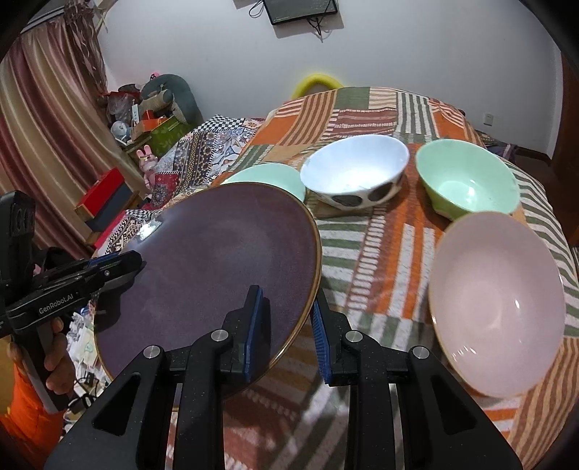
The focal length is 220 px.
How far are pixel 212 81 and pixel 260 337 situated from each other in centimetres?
174.0

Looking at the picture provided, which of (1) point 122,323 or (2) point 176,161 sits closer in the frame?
(1) point 122,323

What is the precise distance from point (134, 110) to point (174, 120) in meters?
0.371

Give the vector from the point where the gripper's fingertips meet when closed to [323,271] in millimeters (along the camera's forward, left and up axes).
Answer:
(95, -40, 5)

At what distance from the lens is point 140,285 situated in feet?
0.552

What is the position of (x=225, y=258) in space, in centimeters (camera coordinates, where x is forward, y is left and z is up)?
(16.7, 4.4, -1.4)

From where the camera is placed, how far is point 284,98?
131.1 centimetres

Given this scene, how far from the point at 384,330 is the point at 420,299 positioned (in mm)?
44

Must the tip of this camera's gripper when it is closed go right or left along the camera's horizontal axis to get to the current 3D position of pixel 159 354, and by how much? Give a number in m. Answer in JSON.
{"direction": "left", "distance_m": 0.046}

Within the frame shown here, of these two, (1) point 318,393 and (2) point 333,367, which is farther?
(1) point 318,393

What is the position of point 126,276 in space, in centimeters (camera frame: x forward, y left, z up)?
(16.9, 14.5, -3.3)

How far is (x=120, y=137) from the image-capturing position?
1283mm

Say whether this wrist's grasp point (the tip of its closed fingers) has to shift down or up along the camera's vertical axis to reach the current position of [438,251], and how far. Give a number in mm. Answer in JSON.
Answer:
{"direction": "up", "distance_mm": 28}

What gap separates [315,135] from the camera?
1.853 ft

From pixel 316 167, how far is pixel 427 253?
0.630ft

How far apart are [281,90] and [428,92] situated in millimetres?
996

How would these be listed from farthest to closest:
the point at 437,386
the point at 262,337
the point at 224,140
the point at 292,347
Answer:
the point at 224,140
the point at 292,347
the point at 262,337
the point at 437,386

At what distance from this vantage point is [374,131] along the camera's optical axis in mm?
479

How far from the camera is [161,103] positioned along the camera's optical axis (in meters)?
1.226

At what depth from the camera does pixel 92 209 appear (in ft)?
2.385

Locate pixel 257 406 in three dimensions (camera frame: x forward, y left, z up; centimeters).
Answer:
(15.4, 2.2, -14.5)

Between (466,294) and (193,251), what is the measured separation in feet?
0.832

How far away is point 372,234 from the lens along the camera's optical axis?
0.228 metres

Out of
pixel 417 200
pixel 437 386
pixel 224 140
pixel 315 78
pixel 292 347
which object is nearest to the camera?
pixel 437 386

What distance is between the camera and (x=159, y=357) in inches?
2.48

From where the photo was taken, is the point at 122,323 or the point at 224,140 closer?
the point at 122,323

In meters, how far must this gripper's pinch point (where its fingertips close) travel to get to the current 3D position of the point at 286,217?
0.060
